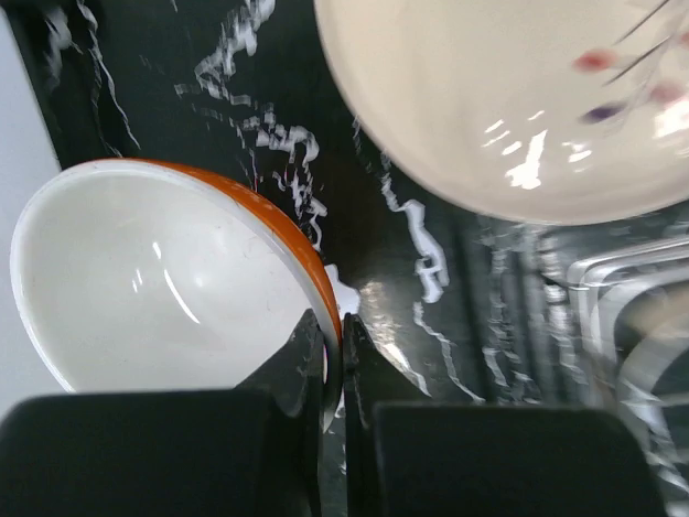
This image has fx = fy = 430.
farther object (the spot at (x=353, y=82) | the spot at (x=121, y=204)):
The spot at (x=353, y=82)
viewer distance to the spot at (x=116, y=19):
209 millimetres
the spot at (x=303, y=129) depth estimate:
207 millimetres
